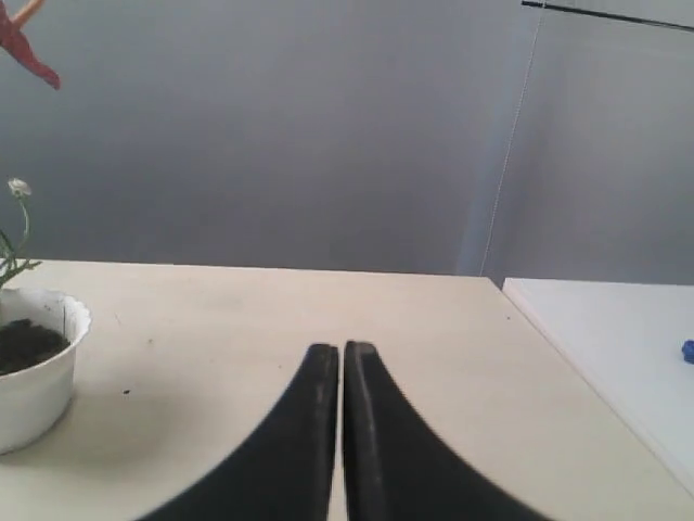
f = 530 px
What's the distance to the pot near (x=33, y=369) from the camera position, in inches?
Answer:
13.7 in
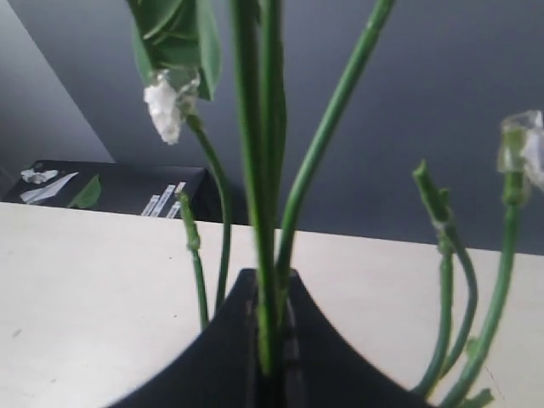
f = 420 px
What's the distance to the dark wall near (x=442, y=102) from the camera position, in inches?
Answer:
27.7 in
